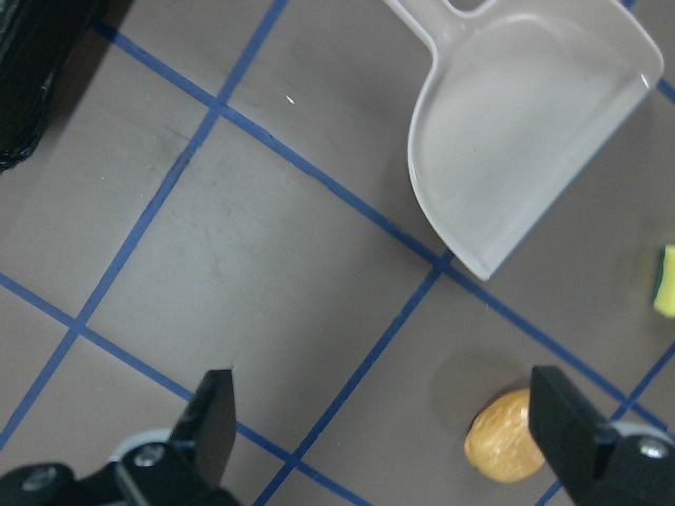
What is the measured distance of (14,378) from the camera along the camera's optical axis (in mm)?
454

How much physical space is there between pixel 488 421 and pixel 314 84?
338 millimetres

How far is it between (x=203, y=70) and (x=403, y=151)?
0.600 ft

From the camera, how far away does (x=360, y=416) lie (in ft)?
1.571

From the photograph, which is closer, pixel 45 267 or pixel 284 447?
pixel 45 267

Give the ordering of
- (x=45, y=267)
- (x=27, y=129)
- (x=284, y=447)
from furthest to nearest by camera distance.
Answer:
(x=284, y=447), (x=45, y=267), (x=27, y=129)

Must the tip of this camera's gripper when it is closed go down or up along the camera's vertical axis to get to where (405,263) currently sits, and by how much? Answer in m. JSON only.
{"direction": "up", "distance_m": 0.028}

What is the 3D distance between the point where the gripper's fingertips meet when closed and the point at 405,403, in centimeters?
34.1

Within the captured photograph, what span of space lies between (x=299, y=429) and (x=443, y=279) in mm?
201

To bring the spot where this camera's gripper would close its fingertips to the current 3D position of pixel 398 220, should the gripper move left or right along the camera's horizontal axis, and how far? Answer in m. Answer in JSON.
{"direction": "right", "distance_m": 0.036}

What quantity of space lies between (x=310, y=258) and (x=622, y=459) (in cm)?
36.6

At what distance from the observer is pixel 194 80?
1.355ft

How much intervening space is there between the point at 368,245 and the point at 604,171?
223mm

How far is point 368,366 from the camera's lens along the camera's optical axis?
0.469 meters

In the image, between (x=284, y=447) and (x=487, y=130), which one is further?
(x=284, y=447)

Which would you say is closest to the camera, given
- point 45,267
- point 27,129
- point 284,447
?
point 27,129

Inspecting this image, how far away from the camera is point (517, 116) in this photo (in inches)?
16.83

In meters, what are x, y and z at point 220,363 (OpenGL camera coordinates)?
(-0.117, -0.105, -0.462)

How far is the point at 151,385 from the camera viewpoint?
0.462 meters

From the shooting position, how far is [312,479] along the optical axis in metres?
0.489

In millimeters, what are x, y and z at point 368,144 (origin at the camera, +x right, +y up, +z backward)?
(20, 93, -430)

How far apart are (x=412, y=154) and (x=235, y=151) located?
0.154 metres

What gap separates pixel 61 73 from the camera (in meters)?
0.403

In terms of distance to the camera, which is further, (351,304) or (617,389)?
(617,389)

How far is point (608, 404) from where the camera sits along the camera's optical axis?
1.607 feet

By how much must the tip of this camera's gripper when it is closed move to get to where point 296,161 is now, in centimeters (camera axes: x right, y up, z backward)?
(-5.4, 11.7, -27.1)

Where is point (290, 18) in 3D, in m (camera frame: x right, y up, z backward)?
(-0.046, 0.193, -0.408)
